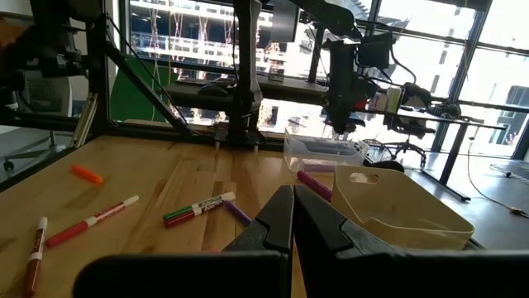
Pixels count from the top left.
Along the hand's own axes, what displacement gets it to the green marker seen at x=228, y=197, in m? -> left by 0.084 metres; down by 0.191 metres; forward by 0.319 metres
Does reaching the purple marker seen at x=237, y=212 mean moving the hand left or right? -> left
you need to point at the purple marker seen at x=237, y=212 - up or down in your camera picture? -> down
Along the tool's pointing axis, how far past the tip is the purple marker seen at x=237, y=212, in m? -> ~0.277 metres
